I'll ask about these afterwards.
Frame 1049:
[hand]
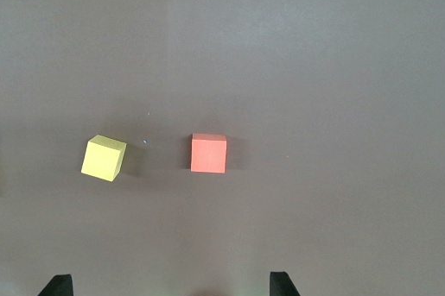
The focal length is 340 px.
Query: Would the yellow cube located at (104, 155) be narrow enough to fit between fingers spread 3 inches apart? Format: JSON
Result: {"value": true}
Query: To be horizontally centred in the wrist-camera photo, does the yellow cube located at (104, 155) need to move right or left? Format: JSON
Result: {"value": "right"}
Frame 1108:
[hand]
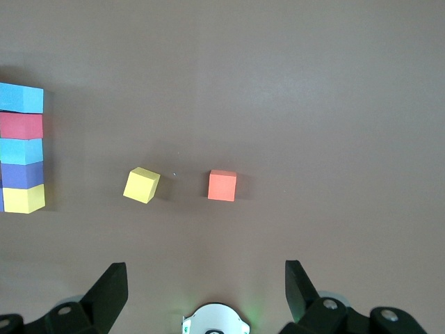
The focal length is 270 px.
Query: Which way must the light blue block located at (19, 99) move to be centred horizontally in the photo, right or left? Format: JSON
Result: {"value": "right"}
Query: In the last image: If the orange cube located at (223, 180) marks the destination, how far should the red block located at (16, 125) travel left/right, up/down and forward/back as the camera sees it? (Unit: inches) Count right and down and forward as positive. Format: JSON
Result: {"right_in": 18.8, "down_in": 5.0, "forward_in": 0.4}
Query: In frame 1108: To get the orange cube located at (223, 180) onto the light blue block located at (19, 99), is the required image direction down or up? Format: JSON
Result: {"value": "up"}
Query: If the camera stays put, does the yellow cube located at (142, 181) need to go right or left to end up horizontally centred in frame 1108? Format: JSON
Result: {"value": "right"}
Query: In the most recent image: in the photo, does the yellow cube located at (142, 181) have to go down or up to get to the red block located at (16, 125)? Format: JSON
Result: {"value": "up"}
